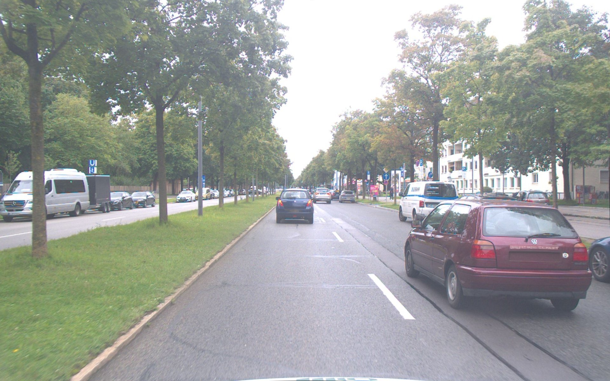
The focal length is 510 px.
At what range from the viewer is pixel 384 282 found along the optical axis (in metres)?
8.54

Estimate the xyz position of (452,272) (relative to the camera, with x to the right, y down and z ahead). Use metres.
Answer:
(1.87, 1.07, 6.75)

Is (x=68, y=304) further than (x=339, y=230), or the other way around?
(x=339, y=230)

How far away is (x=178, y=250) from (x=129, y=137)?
242ft

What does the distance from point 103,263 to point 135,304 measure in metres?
2.98

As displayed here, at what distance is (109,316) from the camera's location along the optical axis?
5337 mm

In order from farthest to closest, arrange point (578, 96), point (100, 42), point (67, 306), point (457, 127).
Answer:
point (457, 127) > point (578, 96) > point (100, 42) > point (67, 306)

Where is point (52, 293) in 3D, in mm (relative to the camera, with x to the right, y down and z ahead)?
(-3203, 1259, 6382)

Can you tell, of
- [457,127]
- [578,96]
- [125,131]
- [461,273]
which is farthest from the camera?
[125,131]

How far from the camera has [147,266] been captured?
8.55 meters

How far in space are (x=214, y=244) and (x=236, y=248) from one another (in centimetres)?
109

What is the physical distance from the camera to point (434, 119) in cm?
2965

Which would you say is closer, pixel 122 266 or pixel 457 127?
pixel 122 266

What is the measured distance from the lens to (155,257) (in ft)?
32.5

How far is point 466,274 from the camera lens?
6.53m

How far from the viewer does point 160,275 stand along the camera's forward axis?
25.6 ft

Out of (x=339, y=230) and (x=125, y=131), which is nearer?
(x=339, y=230)

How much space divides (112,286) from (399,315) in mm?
3700

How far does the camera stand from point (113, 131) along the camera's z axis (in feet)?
253

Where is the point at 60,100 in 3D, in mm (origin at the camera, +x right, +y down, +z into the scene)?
(-33425, -11093, 68654)

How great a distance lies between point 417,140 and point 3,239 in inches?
1059

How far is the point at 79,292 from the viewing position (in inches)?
250

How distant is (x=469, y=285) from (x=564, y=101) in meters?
11.4
